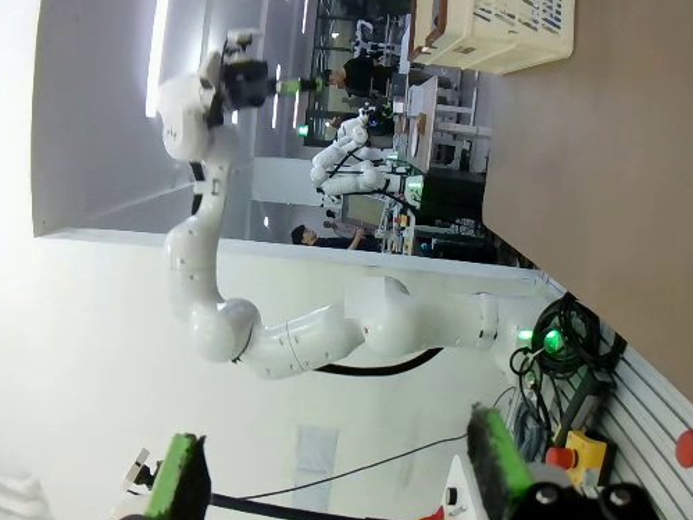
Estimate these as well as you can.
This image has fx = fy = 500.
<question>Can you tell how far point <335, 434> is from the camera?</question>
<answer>Approx. 2094 millimetres.</answer>
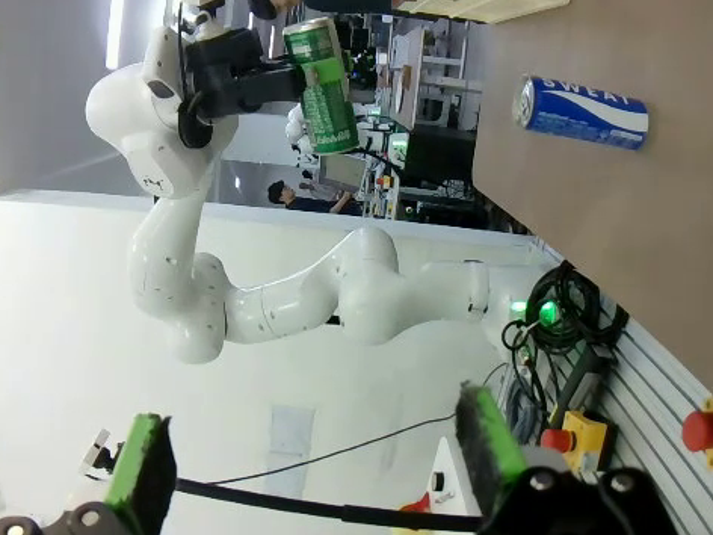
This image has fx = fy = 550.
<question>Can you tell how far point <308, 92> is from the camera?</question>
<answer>Approx. 508 millimetres.</answer>
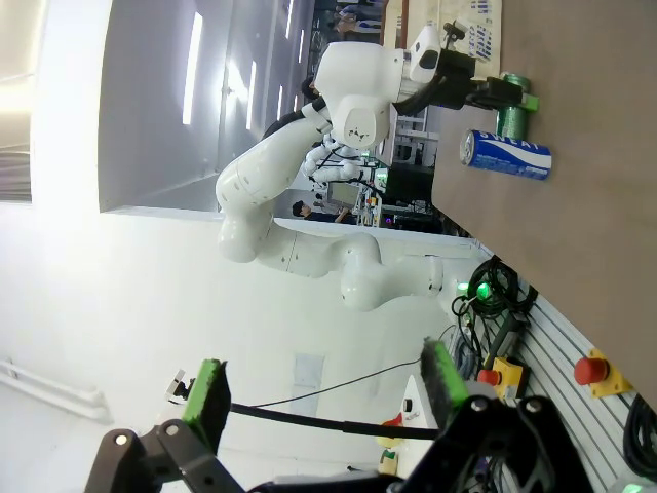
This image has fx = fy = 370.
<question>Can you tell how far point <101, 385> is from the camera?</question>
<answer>Approx. 2232 millimetres.</answer>
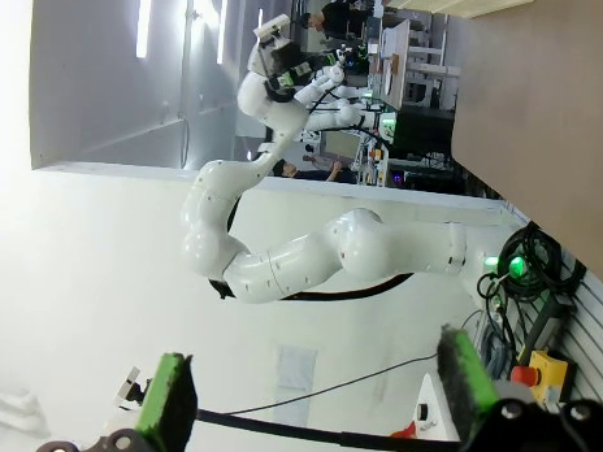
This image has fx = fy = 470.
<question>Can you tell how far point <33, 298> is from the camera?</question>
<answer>Approx. 2104 millimetres.</answer>
